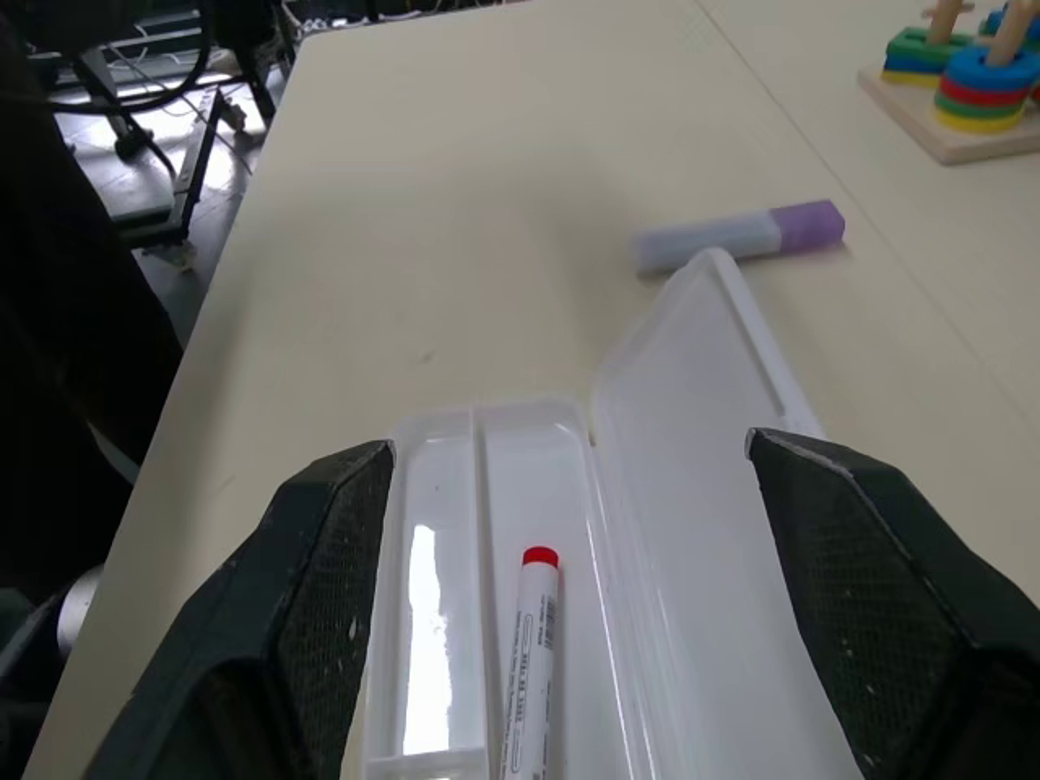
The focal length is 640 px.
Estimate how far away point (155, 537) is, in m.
0.275
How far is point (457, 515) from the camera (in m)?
0.259
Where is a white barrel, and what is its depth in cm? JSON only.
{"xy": [525, 751], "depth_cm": 18.4}
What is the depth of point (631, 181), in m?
0.417
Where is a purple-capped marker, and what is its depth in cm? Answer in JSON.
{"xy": [806, 226], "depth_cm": 34.0}
